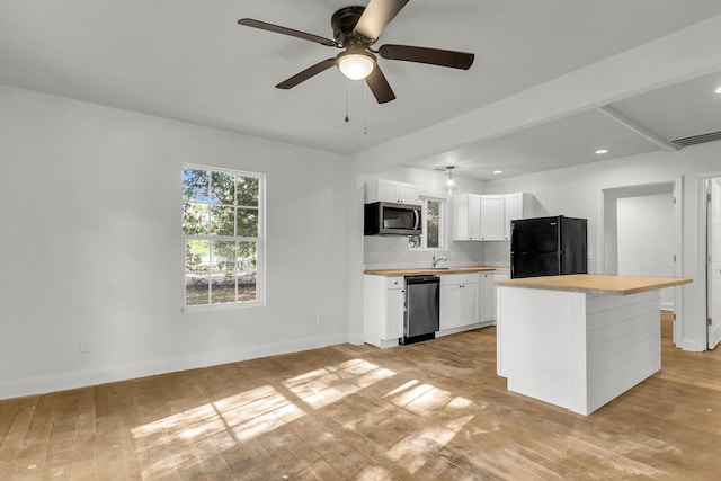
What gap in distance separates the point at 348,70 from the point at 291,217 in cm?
269

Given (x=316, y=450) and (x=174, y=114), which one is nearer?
(x=316, y=450)

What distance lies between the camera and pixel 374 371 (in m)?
3.83

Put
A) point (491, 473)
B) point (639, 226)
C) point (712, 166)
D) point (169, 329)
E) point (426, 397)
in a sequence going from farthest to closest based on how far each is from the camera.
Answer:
point (639, 226)
point (712, 166)
point (169, 329)
point (426, 397)
point (491, 473)

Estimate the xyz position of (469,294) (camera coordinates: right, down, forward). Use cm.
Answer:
(160, 80, 563)

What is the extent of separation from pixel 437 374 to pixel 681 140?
13.1ft

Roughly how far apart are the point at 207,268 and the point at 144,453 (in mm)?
2082

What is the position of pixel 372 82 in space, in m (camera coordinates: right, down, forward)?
(0.07, -0.97, 2.34)

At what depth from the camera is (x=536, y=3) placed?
2.05 metres

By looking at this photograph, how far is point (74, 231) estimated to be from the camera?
3.35 m

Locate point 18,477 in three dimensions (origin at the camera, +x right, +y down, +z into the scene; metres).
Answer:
(-1.82, 1.26, 2.03)

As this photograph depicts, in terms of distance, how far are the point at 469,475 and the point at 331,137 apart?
11.5ft

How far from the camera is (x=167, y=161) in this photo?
12.5ft

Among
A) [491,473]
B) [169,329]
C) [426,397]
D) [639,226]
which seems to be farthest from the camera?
[639,226]

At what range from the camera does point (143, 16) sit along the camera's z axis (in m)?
2.16

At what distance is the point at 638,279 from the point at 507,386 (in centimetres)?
159

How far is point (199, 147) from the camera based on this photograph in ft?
13.1

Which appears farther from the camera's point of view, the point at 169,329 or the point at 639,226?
the point at 639,226

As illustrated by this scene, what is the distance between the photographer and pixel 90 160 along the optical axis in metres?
3.43

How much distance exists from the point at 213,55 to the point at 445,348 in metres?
3.93

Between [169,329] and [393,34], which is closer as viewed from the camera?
[393,34]

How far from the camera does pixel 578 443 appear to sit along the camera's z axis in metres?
2.38

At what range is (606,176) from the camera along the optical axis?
5516mm
